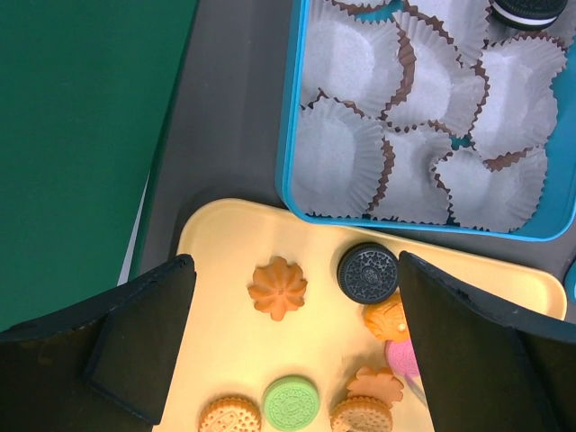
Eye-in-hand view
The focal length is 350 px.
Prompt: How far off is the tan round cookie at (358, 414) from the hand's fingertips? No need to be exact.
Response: roughly 18 centimeters

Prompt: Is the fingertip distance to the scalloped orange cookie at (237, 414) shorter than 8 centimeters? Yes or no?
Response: no

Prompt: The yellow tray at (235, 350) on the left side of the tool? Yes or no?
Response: yes

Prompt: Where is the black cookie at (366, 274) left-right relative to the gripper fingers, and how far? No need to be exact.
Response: 5 centimeters to the right

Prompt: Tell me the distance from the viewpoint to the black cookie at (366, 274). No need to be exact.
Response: roughly 25 centimeters

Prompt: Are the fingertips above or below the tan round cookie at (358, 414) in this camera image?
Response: above

